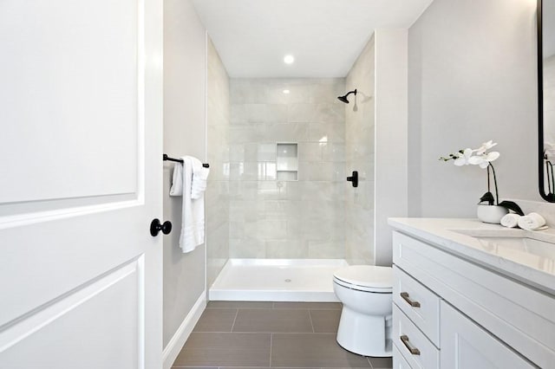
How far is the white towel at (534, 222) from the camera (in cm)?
113.8
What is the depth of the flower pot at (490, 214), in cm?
132.6
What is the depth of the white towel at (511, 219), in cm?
121.5
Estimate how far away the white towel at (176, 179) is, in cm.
168.6
